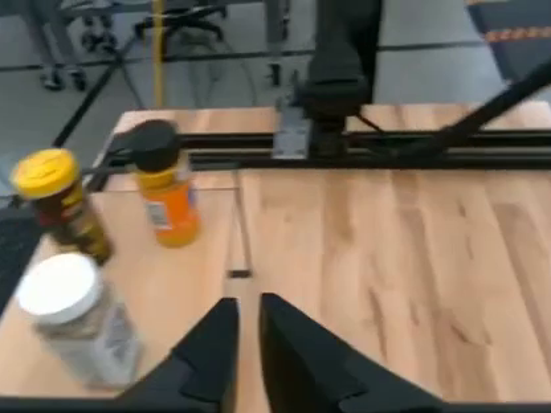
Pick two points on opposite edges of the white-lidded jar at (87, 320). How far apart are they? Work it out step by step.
True size ≈ 5.0 cm
Opposite edges: (51, 346), (118, 299)
Size in pixels = √((118 - 51)² + (346 - 299)²) = 82 px
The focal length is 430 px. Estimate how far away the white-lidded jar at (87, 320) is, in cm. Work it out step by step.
Distance from the camera = focal length · true size / size in pixels = 430 · 5.0 / 82 = 26.2 cm
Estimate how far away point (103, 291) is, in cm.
27.2
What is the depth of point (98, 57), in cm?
283.3
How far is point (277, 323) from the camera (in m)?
0.087
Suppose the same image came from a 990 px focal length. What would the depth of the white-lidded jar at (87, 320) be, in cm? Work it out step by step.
Distance from the camera = focal length · true size / size in pixels = 990 · 5.0 / 82 = 60.4 cm
